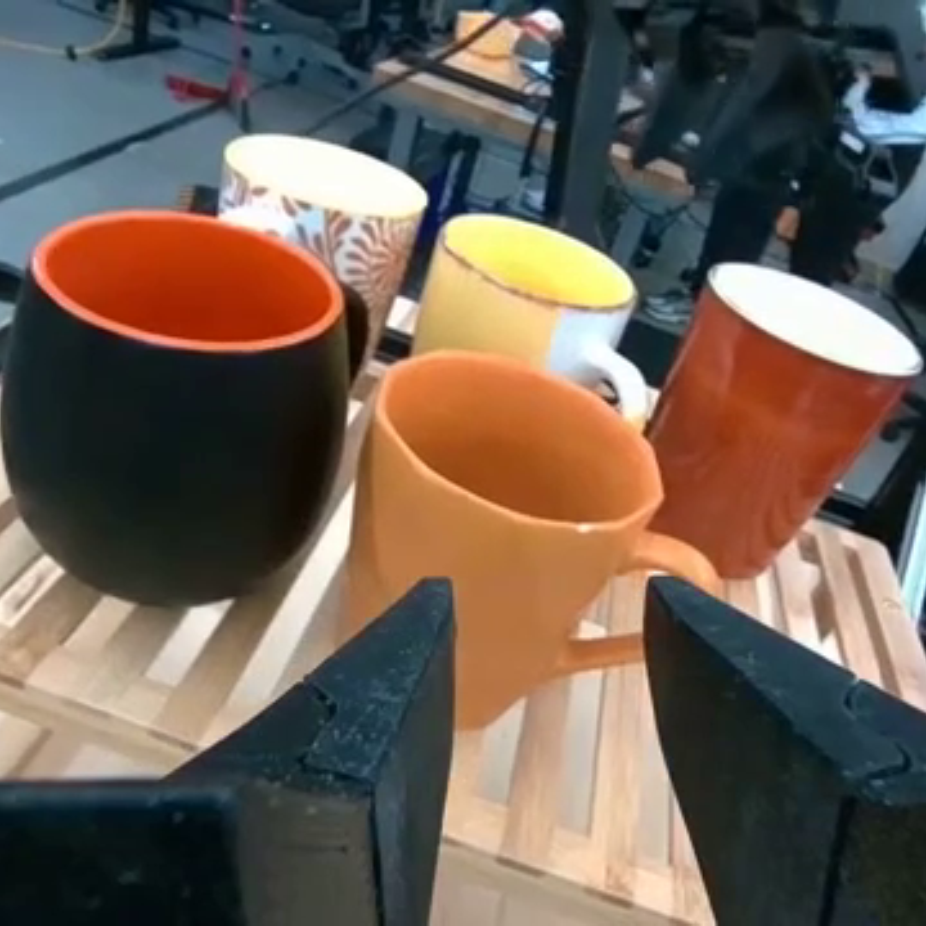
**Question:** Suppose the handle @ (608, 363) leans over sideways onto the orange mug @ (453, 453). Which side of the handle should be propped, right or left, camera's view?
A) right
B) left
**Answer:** B)

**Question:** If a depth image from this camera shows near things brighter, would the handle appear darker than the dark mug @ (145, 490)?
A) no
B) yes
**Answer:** B)

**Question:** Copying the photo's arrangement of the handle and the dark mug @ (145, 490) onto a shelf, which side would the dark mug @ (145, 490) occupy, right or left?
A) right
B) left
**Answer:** B)

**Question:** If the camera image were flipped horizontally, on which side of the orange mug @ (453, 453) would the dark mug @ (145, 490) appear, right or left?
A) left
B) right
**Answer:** B)

